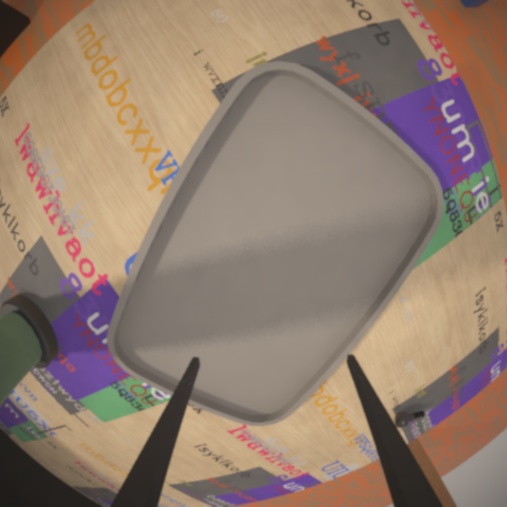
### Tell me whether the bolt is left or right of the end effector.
right

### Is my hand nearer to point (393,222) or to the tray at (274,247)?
the tray

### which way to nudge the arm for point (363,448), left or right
right

